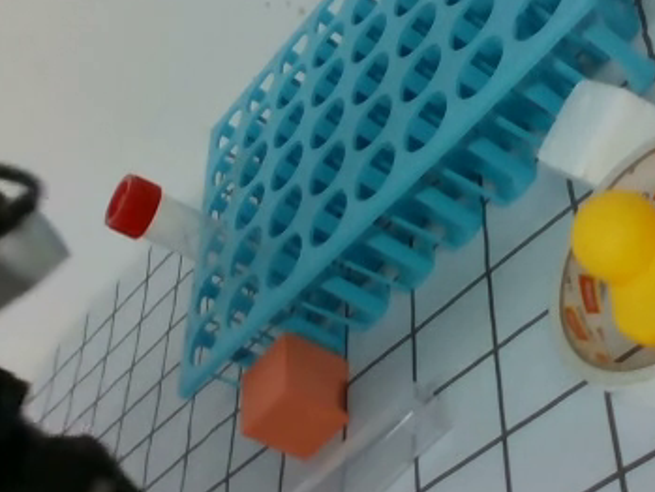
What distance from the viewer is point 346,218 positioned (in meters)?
0.462

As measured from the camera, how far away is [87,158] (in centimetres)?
78.9

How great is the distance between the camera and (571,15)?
0.383 m

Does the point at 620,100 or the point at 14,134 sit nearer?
the point at 620,100

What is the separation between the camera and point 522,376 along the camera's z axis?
0.395 metres

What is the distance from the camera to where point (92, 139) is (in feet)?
2.551

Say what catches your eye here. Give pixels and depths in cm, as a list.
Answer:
- orange cube [293,393]: 46.5 cm

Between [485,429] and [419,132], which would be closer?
[485,429]

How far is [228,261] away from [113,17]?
0.241m

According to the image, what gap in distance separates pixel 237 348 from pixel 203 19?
270mm

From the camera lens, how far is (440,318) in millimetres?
455

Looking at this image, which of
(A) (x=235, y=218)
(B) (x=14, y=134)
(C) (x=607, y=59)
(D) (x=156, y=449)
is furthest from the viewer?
(B) (x=14, y=134)

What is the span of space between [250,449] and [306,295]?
9.5cm

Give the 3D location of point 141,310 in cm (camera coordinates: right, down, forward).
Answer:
(-12.3, 4.3, 76.0)

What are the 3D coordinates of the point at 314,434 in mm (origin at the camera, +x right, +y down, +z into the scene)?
(-6, 80, 480)

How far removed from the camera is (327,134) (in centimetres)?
52.3

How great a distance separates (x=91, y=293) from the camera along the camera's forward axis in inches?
34.80

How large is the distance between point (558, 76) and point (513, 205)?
57mm
